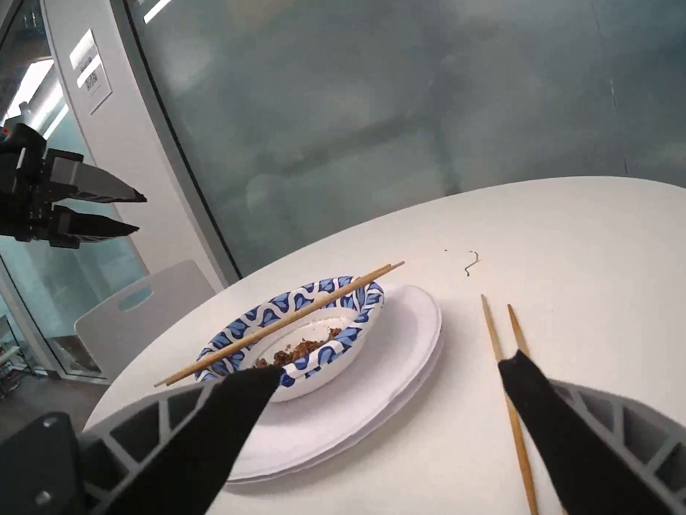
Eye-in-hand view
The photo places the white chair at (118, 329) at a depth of 95.7 cm.
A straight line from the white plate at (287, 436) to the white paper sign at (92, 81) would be 170.4 cm long.
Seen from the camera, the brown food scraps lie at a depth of 32.9 cm.
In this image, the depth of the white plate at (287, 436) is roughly 25.7 cm.
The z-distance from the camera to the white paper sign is 119.8 cm.
